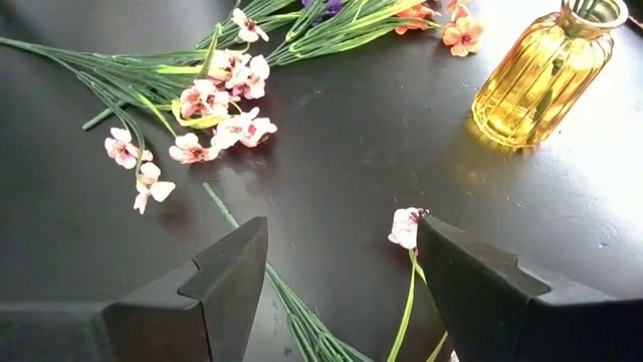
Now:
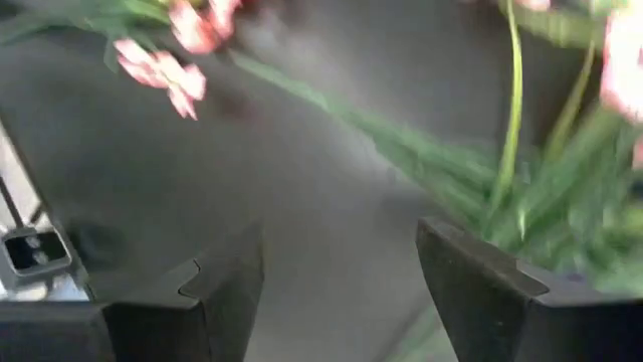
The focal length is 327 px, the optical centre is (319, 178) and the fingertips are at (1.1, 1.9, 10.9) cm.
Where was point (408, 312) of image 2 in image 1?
out of view
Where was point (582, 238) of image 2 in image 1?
out of view
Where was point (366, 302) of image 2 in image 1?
out of view
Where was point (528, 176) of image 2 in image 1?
out of view
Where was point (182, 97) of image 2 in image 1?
[144, 192]
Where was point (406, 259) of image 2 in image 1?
out of view
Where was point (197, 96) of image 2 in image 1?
[159, 200]
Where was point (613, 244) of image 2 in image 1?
out of view
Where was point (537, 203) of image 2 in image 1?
out of view
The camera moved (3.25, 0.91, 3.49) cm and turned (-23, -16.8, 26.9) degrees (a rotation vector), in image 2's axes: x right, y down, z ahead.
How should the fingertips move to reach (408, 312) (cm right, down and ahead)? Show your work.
In image 1: out of view, so can't triangulate
Depth ≈ 19.2 cm
Right of the camera = (x - centre x) · depth / focal length = (408 - 319) · 19.2 / 327 = 5.2 cm
Down from the camera = (y - centre y) · depth / focal length = (312 - 178) · 19.2 / 327 = 7.9 cm
Offset = (right, down, depth) - fingertips = (5.2, 7.9, 19.2) - (1.1, 1.9, 10.9) = (4.1, 6.0, 8.3) cm
Between the fingers? no
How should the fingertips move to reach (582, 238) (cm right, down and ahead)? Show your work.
In image 1: out of view, so can't triangulate
Depth ≈ 13.9 cm
Right of the camera ≈ 11.4 cm
Down from the camera ≈ 2.6 cm
Offset = (right, down, depth) - fingertips = (11.4, 2.6, 13.9) - (1.1, 1.9, 10.9) = (10.3, 0.7, 3.0) cm
Between the fingers? no
